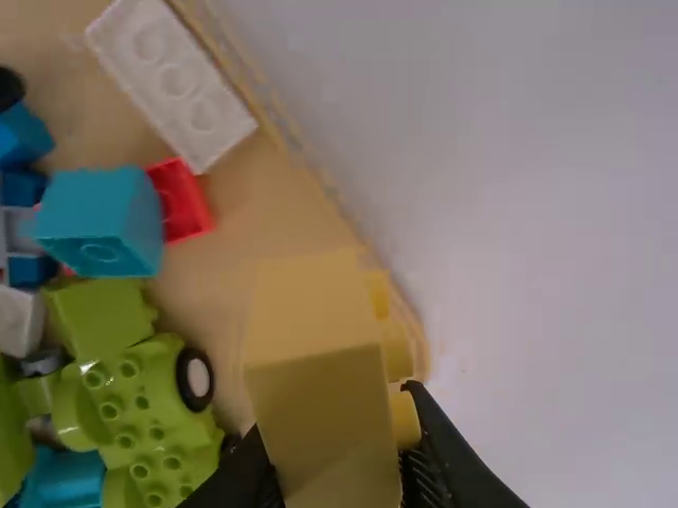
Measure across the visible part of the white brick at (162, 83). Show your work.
Physical span: about 3.3 cm
Endpoints: (137, 105), (203, 50)
Apparent span = sqrt((203 - 137)^2 + (105 - 50)^2) = 86 px
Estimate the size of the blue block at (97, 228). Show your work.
Physical span: about 4.1 cm
Endpoints: (97, 170), (97, 277)
Apparent span = 277 - 170 = 107 px
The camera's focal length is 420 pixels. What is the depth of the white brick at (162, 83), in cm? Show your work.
Depth = focal length * physical span / apparent span = 420 * 3.3 / 86 = 16.1 cm
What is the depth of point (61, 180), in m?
0.147
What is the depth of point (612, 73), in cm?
16.4
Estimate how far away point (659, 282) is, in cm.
18.3
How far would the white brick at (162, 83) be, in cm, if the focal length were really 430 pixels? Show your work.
Depth = focal length * physical span / apparent span = 430 * 3.3 / 86 = 16.5 cm
